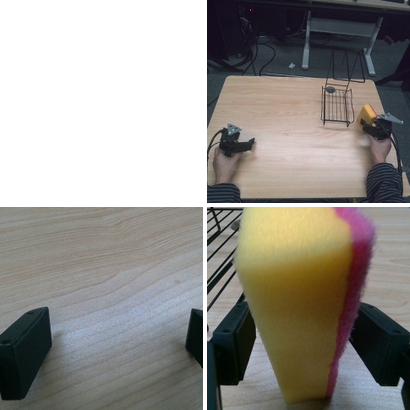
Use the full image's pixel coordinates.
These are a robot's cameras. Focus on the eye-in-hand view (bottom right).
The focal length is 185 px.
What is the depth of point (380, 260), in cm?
20.3
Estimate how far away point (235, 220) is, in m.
0.305
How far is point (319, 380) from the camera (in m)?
0.090
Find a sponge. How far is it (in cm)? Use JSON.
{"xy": [299, 286], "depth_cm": 4.4}
